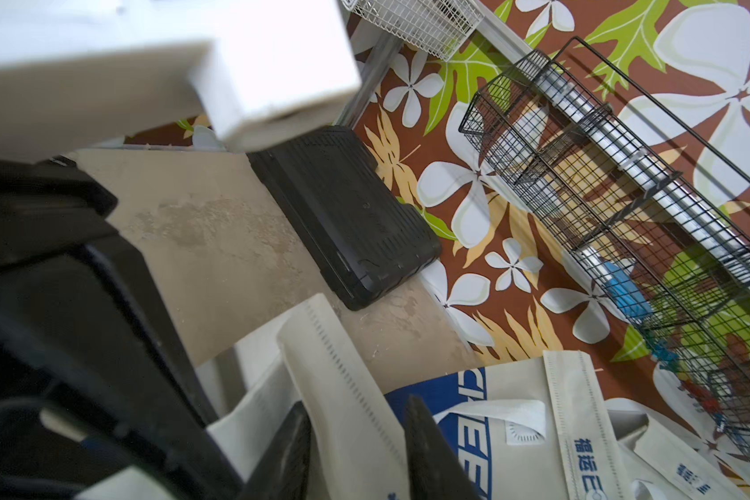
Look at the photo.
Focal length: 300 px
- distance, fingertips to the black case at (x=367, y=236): 16.5 inches
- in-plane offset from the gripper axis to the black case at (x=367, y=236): right 0.7 inches, then down 5.0 inches
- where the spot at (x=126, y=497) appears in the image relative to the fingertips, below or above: below
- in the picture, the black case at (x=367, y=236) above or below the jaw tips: above
